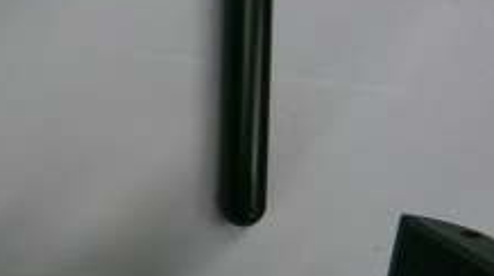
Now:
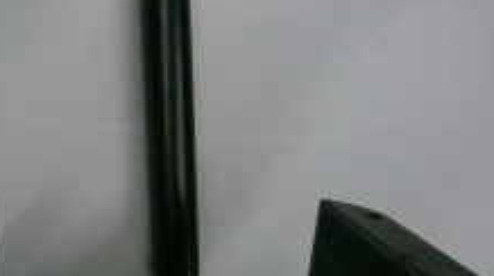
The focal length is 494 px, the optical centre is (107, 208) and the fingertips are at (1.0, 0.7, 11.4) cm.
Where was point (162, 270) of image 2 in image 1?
[227, 205]
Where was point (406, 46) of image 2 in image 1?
[476, 1]
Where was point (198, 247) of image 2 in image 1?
[266, 187]
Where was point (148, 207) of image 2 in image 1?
[219, 145]
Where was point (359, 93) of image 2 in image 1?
[426, 46]
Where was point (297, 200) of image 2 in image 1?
[360, 148]
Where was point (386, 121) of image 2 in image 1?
[451, 75]
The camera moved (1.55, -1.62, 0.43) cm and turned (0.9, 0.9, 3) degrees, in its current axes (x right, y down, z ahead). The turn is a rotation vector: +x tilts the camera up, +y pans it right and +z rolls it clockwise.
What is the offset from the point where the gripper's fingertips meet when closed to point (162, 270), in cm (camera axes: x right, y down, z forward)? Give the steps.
In image 1: (227, 205)
Lens distortion: small
Without the rotation = (227, 205) rotated by (-0.9, -0.9, -3) degrees = (219, 207)
Parallax in y = 207 - 270 = -63 px
Pixels from centre = 207 - 208 = -1 px
Depth = (focal length * move down - pixels from centre * move ahead) / parallax = (494 * (-1.62) - (-1) * 0.43) / (-63) = (-800.28 - (-0.43)) / (-63) = -799.85 / (-63) = 12.7 cm
Right of the camera = (x - centre x) * depth / focal length = (162 - 107) * 12.7 / 494 = 1.4 cm
Down from the camera = (y - centre y) * depth / focal length = (270 - 208) * 12.7 / 494 = 1.6 cm
Offset = (right, down, depth) - fingertips = (1.4, 1.6, 12.7) - (1.0, 0.7, 11.4) = (0.4, 0.9, 1.3) cm
Between the fingers? maybe
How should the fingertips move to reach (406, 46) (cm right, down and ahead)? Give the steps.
In image 1: (476, 1)
Lens distortion: small
Without the rotation = (476, 1) rotated by (-0.9, -0.9, -3) degrees = (451, -6)
Parallax in y = -6 - 46 = -52 px
Pixels from centre = -6 - 208 = -214 px
Depth = (focal length * move down - pixels from centre * move ahead) / parallax = (494 * (-1.62) - (-214) * 0.43) / (-52) = (-800.28 - (-92.02)) / (-52) = -708.26 / (-52) = 13.6 cm
Right of the camera = (x - centre x) * depth / focal length = (406 - 107) * 13.6 / 494 = 8.2 cm
Down from the camera = (y - centre y) * depth / focal length = (46 - 208) * 13.6 / 494 = -4.5 cm
Offset = (right, down, depth) - fingertips = (8.2, -4.5, 13.6) - (1.0, 0.7, 11.4) = (7.2, -5.2, 2.2) cm
Between the fingers? no
